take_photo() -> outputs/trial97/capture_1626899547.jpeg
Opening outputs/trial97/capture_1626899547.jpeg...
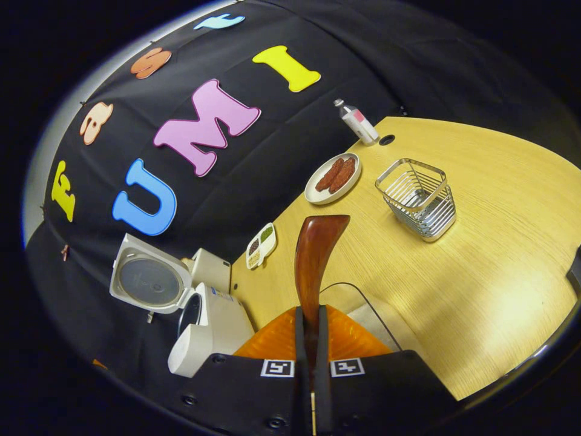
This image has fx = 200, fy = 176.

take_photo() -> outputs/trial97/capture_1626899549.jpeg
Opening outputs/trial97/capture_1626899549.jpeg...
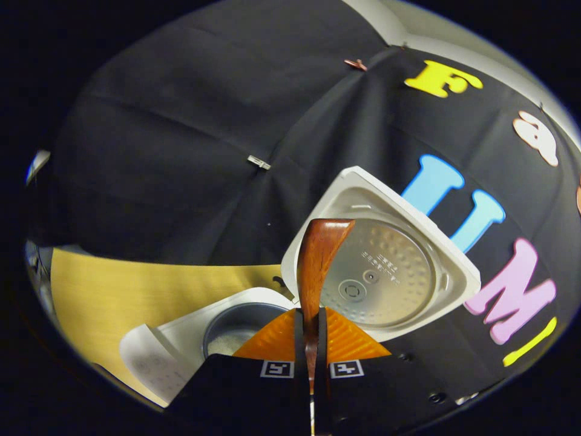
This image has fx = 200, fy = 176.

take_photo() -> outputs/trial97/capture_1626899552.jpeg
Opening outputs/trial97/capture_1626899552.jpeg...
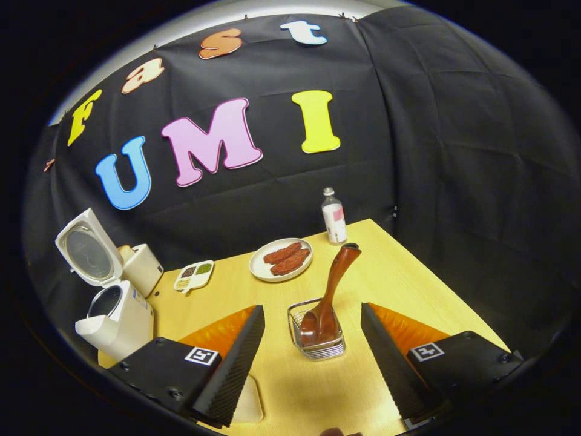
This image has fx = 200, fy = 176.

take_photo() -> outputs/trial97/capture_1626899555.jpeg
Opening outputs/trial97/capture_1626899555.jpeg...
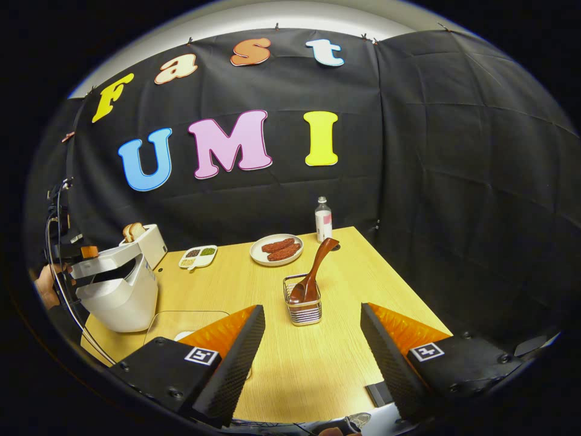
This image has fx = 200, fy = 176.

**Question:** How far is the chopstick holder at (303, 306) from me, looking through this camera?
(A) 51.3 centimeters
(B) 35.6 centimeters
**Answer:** B

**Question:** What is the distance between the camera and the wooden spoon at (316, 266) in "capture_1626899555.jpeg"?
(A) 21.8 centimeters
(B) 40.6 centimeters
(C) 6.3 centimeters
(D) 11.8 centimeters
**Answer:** B

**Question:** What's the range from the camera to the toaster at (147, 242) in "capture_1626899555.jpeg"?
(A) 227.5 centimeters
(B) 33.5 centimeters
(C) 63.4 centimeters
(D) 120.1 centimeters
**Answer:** C

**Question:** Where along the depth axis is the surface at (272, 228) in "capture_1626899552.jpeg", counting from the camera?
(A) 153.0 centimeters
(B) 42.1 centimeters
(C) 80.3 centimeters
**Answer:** C

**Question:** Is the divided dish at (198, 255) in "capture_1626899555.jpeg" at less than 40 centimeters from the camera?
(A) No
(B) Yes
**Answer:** A

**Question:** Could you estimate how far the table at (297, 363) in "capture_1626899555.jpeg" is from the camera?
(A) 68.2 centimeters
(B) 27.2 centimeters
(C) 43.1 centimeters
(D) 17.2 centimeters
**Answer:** B

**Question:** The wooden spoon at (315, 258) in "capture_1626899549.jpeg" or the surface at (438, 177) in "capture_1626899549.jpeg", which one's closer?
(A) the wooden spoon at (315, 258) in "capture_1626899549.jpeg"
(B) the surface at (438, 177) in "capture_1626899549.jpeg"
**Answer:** A

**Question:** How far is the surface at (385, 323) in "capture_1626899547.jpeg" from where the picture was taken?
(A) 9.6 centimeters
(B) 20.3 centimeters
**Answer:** B

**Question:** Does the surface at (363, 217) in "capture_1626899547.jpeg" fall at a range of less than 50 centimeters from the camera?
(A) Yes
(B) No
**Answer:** A

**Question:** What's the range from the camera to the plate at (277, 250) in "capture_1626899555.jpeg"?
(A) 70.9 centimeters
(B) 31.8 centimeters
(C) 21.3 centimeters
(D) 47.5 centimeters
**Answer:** A

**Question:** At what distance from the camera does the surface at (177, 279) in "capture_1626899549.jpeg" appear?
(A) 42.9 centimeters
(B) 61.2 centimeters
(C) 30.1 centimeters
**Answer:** A

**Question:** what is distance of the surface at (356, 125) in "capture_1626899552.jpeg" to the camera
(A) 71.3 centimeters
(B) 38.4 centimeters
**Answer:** A

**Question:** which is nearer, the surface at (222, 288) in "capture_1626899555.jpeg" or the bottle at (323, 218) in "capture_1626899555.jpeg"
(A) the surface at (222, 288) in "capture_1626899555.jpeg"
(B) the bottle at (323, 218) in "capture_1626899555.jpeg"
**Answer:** A

